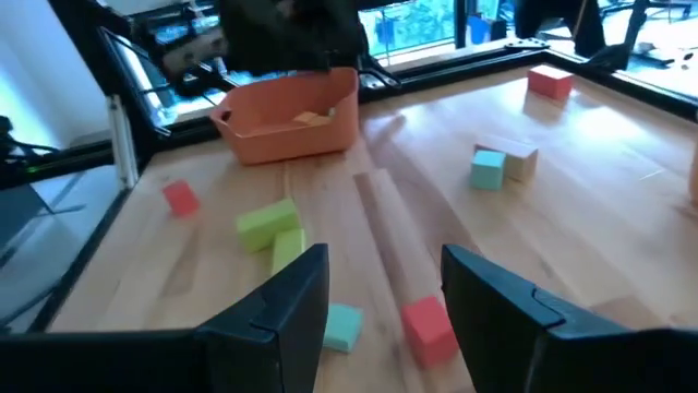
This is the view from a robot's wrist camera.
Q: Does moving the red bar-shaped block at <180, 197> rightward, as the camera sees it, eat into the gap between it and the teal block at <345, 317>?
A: Yes
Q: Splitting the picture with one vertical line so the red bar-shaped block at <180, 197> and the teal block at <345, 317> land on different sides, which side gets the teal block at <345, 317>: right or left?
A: Right
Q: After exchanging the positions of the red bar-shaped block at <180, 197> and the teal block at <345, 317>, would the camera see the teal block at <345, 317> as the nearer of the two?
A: No
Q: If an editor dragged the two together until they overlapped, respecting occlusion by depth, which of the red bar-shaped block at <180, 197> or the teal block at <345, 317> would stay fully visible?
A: The teal block
